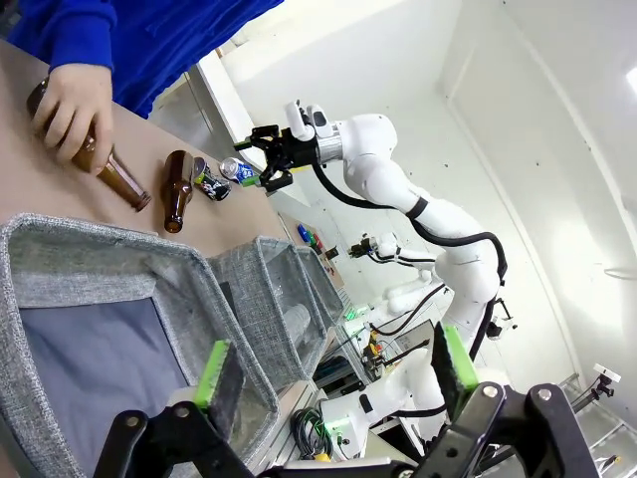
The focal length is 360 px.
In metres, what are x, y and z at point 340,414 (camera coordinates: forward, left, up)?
(0.941, -0.062, -0.478)

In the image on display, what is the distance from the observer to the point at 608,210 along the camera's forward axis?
1.76m

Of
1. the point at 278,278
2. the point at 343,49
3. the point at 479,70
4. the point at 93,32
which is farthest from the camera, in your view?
the point at 479,70

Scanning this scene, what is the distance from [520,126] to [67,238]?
2.83 metres

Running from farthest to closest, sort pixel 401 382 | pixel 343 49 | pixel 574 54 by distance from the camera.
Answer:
1. pixel 343 49
2. pixel 574 54
3. pixel 401 382

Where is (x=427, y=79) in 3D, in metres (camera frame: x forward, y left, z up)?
(2.942, -0.986, 1.508)

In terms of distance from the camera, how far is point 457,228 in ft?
2.06

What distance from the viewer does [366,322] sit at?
2.07 metres

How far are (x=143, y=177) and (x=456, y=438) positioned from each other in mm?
546

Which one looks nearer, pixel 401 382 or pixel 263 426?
pixel 263 426

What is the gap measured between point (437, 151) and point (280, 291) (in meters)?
3.05

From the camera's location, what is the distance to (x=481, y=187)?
3260 mm

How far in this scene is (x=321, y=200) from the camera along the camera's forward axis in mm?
3555

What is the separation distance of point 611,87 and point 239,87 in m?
2.06

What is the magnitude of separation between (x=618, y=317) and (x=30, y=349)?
3137 mm

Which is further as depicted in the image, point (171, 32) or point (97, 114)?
point (171, 32)

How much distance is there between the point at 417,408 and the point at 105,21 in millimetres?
1074

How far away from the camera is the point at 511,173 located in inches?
112.05

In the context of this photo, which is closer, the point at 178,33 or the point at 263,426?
the point at 263,426

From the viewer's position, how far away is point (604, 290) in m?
2.13

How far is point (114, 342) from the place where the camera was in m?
0.30

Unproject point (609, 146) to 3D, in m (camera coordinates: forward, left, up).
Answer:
(1.510, -1.647, 0.557)

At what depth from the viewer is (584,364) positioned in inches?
113.92
